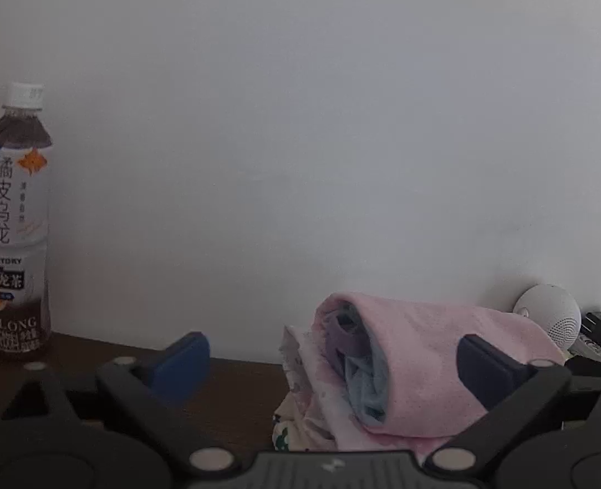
**Would you say the surface at (273, 333) sits under 0.8 metres away from the camera? True or false?**
True

**Which is the closer of the two, the surface at (446, 120) or the surface at (495, 374)?**
The surface at (495, 374)

**Which is nearer to us in this shot, the surface at (143, 48) or the surface at (265, 225)?**
The surface at (143, 48)

**Please estimate how far the surface at (377, 20) lies from the surface at (446, 120). No need to be exact.**
0.11 metres

